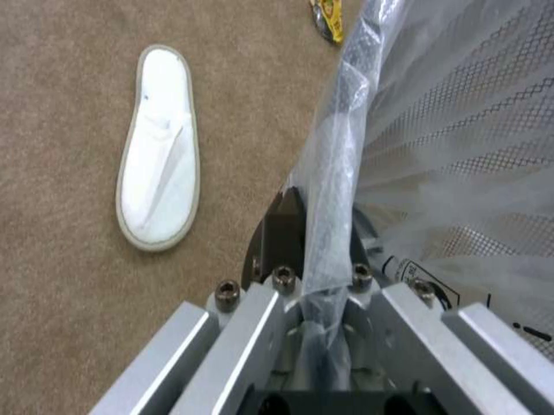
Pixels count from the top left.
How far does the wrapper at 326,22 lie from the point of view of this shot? 61.1 cm.
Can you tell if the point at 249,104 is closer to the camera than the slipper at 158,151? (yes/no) No.
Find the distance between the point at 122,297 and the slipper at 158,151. 16.0 cm.
